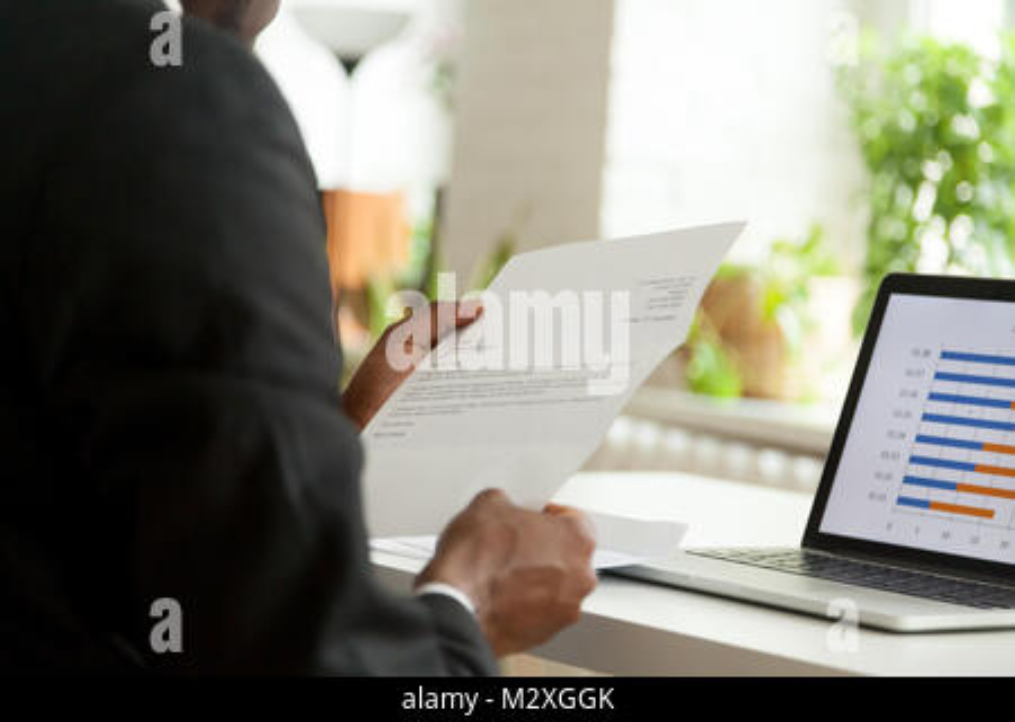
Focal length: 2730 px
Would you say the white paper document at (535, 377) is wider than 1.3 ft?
No.

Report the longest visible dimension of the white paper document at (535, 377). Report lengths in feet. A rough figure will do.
Roughly 1 ft.

